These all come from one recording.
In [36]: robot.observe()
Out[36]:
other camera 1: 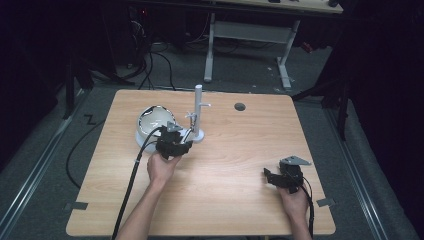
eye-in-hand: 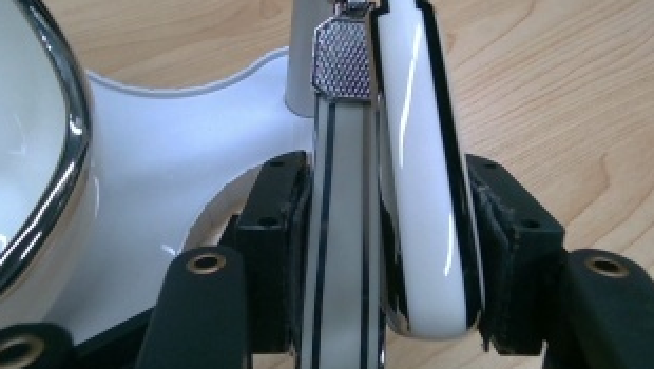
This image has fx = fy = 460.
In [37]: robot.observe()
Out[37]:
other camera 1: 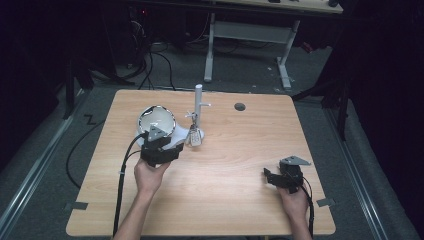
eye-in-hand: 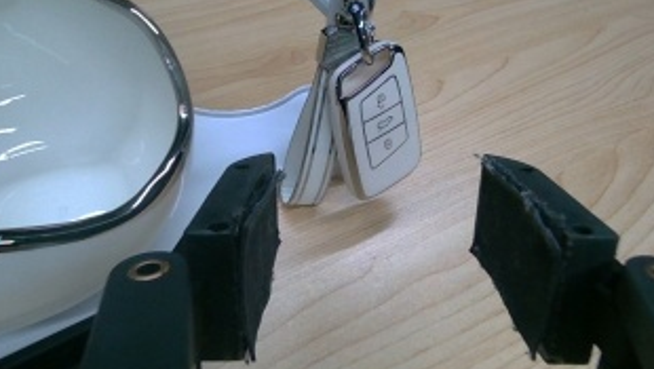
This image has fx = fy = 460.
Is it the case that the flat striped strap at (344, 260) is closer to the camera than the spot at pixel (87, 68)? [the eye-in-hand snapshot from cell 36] yes
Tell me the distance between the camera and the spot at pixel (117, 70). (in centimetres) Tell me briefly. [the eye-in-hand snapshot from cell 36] I'd say 20.3 cm.
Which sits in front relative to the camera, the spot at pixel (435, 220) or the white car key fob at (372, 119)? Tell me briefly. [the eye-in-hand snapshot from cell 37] Going with the white car key fob at (372, 119).
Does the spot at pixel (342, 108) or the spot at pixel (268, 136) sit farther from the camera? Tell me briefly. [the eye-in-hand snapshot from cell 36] The spot at pixel (268, 136), I'd say.
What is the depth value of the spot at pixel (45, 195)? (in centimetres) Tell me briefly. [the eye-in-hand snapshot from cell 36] 10.0 cm.
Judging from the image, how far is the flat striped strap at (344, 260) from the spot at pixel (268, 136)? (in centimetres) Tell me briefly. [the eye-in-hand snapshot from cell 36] 10.5 cm or so.
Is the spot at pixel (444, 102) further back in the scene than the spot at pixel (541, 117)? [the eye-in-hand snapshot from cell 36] no
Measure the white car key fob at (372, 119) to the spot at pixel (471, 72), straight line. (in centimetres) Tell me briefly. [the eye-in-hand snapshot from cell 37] About 15.4 cm, straight-line.
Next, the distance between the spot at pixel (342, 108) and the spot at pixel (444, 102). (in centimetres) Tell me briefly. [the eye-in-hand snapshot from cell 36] It's about 2.9 cm.
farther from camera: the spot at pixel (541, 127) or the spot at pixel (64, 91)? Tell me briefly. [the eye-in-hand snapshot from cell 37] Looks like the spot at pixel (541, 127).
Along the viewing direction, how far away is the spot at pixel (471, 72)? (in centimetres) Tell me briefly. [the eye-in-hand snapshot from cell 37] It's 31.3 cm away.
